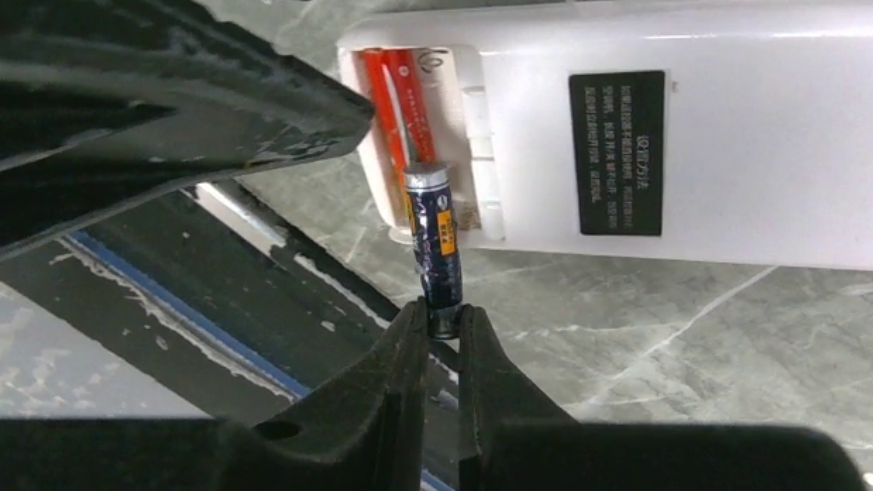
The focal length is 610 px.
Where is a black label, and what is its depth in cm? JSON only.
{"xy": [618, 99], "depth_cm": 11.2}
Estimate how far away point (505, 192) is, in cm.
13.3
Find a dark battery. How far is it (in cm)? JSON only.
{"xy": [426, 182], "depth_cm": 13.0}
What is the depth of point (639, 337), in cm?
17.4
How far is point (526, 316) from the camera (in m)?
0.181
